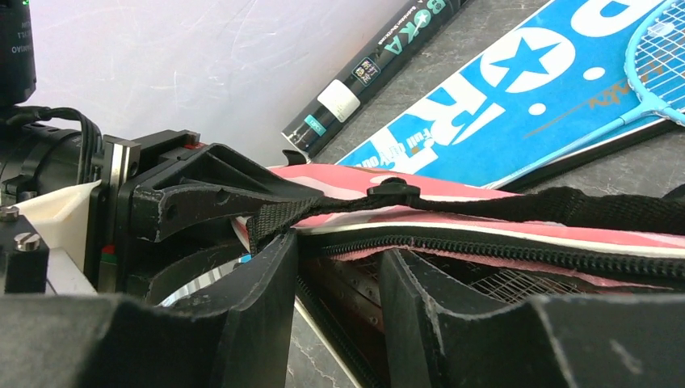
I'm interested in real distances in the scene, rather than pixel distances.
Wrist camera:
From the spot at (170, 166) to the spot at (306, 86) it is 44.8 centimetres.
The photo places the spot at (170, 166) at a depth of 16.9 centimetres.
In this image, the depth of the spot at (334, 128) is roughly 54.4 centimetres.
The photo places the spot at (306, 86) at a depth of 58.4 centimetres.
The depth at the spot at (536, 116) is 35.7 centimetres.
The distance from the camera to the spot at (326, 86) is 54.4 centimetres.
